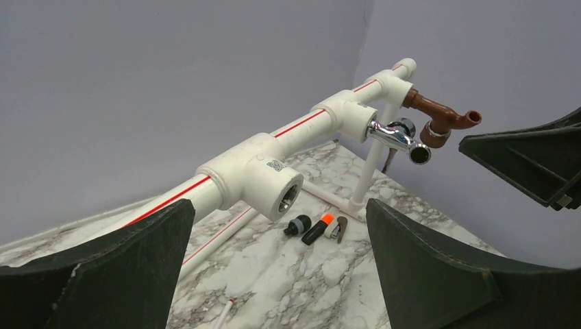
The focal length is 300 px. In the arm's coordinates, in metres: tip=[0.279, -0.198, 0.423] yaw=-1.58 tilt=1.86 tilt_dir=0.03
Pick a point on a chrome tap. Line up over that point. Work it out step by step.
Chrome tap: at (394, 133)
Where the gripper would land: below the image
Error right in the image ≈ 0.115 m
Error up in the image ≈ 0.151 m
Image right, in the arm's axes = (cos(yaw), sin(yaw)) = (cos(-1.58), sin(-1.58)) = (-0.009, -1.000)
Image up, in the arm's axes = (-sin(yaw), cos(yaw)) = (1.000, -0.009)
Move = error right · image right + error up · image up = 0.115 · (-0.009, -1.000) + 0.151 · (1.000, -0.009) = (0.150, -0.116) m
New position = tip + move = (0.279, -0.198) + (0.150, -0.116) = (0.429, -0.314) m
Distance to move = √(0.150² + (-0.116)²) = 0.190 m
Lined up already (within 0.02 m)? 0.190 ≥ 0.02, so no
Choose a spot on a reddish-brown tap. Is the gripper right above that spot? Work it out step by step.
Reddish-brown tap: at (447, 120)
Where the gripper would land: below the image
Error right in the image ≈ 0.220 m
Error up in the image ≈ 0.243 m
Image right, in the arm's axes = (cos(yaw), sin(yaw)) = (cos(-1.58), sin(-1.58)) = (-0.009, -1.000)
Image up, in the arm's axes = (-sin(yaw), cos(yaw)) = (1.000, -0.009)
Move = error right · image right + error up · image up = 0.220 · (-0.009, -1.000) + 0.243 · (1.000, -0.009) = (0.241, -0.222) m
New position = tip + move = (0.279, -0.198) + (0.241, -0.222) = (0.520, -0.420) m
Distance to move = √(0.241² + (-0.222)²) = 0.328 m
Lined up (within 0.02 m)? 0.328 ≥ 0.02, so no
